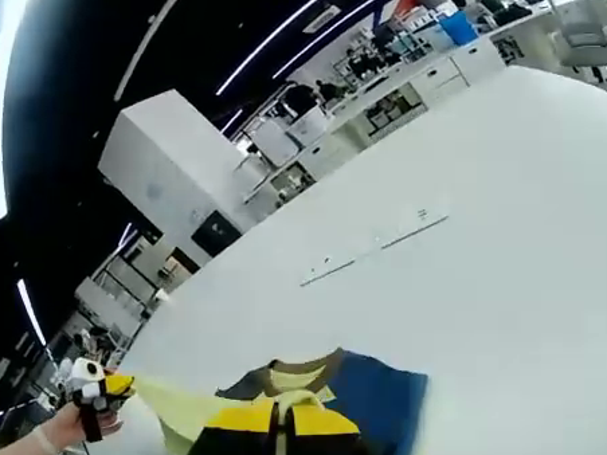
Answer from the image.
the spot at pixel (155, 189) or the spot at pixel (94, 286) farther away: The spot at pixel (94, 286).
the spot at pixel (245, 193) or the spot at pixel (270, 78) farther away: The spot at pixel (270, 78).
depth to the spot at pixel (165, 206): 2.9m.
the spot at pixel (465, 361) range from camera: 0.2m.
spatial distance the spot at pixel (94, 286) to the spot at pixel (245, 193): 4.2m.
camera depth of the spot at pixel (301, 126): 2.3m.
